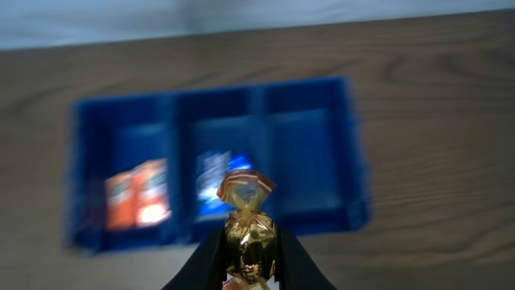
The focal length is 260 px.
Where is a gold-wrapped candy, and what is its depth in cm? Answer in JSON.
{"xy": [245, 200], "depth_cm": 8.8}
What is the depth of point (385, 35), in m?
0.400
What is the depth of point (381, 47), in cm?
39.5
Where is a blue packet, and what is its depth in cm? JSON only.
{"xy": [211, 174], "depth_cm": 33.9}
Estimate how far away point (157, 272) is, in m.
0.318
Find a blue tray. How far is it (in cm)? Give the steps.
Pixel: (353, 153)
Opposite edges: (69, 177), (360, 152)
Apparent size = √((360 − 69)² + (177 − 152)²) = 292 px
Physical size ≈ 29.7 cm
Distance = focal length × physical size ÷ apparent size = 260 × 29.7 ÷ 292 = 26.4 cm
